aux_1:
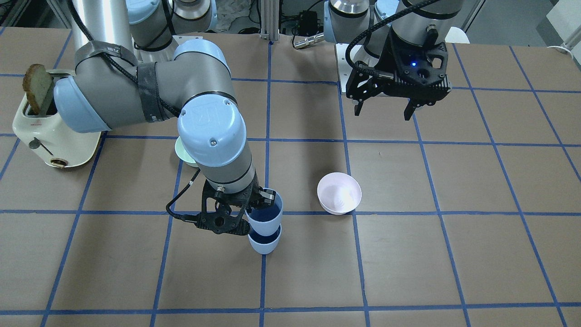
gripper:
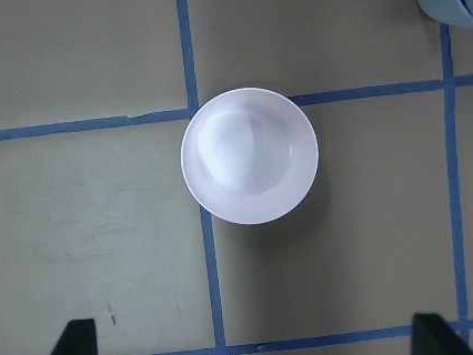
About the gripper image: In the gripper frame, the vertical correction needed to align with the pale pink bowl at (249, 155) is 0.3 inches up.
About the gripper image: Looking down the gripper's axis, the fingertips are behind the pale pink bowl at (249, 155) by 13.1 inches.
